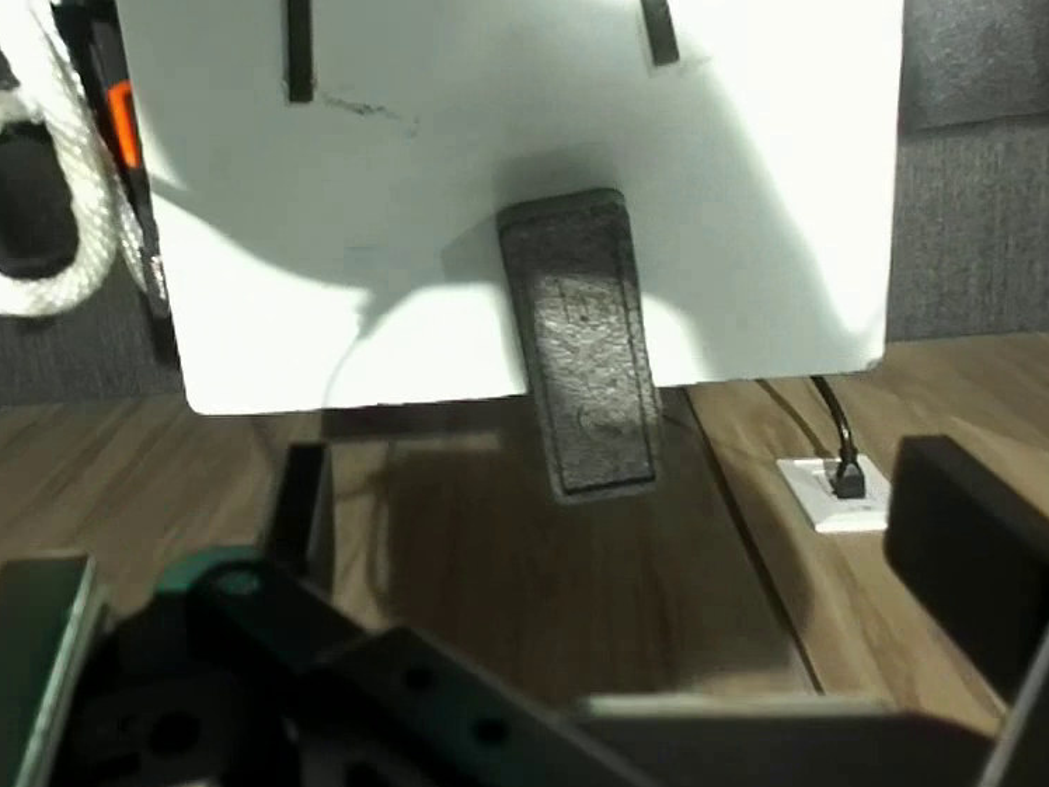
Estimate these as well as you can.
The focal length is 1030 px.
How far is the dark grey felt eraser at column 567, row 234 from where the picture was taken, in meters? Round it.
The camera is 0.39 meters from the dark grey felt eraser at column 567, row 234.
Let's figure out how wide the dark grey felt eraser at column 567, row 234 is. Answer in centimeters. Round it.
About 5 centimeters, judging by the image.
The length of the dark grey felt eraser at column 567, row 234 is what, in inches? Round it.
5 inches.
